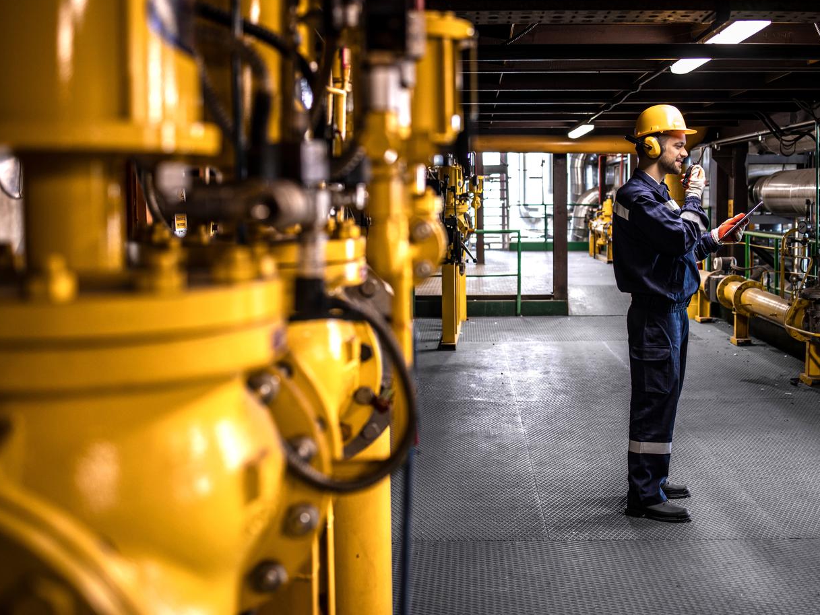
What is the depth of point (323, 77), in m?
1.369
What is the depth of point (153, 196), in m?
1.429
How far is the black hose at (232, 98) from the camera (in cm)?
98.1
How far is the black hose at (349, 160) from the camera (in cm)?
115.4
